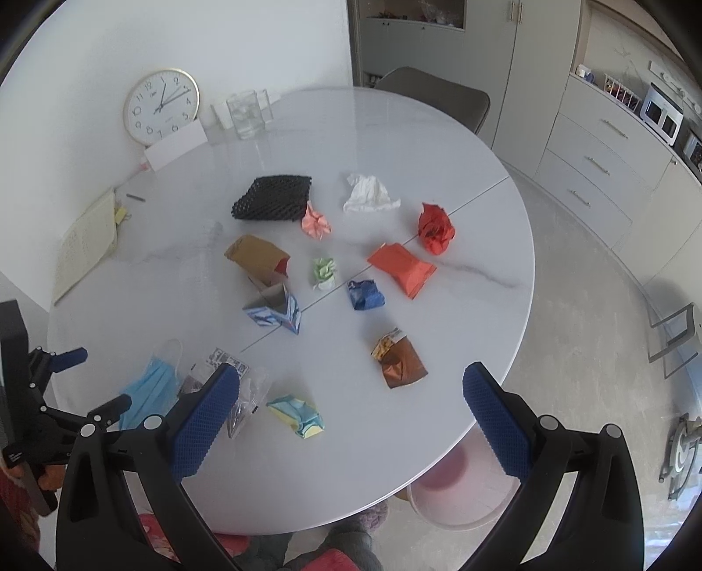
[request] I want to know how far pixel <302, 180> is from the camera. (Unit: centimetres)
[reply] about 43.5 centimetres
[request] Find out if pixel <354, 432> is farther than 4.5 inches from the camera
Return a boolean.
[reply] true
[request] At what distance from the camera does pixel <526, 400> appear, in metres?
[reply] about 0.885 metres
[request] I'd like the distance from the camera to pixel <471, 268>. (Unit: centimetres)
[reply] about 35.5 centimetres
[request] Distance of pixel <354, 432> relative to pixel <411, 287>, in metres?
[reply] about 0.186 metres
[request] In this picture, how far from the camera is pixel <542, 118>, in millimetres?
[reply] about 1144 millimetres
